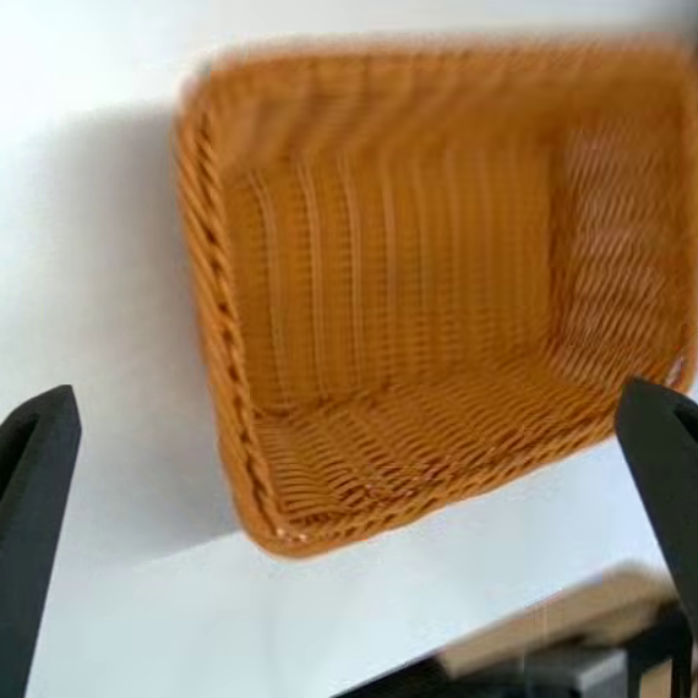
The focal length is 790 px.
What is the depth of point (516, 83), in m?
0.356
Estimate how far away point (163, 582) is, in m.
0.405
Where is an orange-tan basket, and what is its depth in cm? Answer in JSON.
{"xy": [443, 196], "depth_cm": 43.4}
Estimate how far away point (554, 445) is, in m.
0.398
